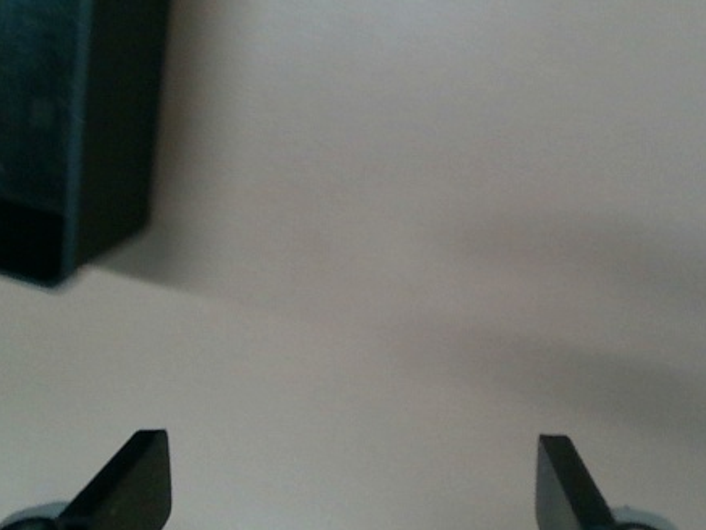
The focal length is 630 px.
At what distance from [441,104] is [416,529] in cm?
32.5

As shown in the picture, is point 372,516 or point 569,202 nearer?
point 569,202

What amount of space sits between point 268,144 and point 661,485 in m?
0.370

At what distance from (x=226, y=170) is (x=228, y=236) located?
4.9 centimetres

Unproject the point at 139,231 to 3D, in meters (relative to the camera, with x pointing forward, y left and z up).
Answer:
(0.469, 0.155, 0.025)

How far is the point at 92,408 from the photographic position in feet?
1.759

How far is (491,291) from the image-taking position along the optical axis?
430 mm

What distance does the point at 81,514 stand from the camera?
0.122 m

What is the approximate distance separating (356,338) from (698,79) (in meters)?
0.287

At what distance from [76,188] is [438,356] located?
26.0cm

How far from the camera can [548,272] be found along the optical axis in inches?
16.42

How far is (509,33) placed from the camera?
1.248 ft

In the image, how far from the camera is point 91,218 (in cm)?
39.2

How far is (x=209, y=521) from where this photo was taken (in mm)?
541

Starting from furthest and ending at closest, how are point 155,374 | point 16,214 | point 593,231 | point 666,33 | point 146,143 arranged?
point 155,374 > point 16,214 > point 146,143 > point 593,231 > point 666,33

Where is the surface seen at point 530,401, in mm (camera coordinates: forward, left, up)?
(446, -128, -97)

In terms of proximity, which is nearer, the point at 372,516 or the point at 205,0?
the point at 205,0

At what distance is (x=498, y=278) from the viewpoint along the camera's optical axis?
427mm

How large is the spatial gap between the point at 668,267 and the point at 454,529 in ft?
0.838

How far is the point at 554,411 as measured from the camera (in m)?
0.444

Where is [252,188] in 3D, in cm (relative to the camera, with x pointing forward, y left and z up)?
(45.0, 7.1, 5.5)

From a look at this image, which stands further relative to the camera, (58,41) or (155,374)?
(155,374)

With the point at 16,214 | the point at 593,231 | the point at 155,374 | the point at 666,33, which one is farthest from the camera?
the point at 155,374
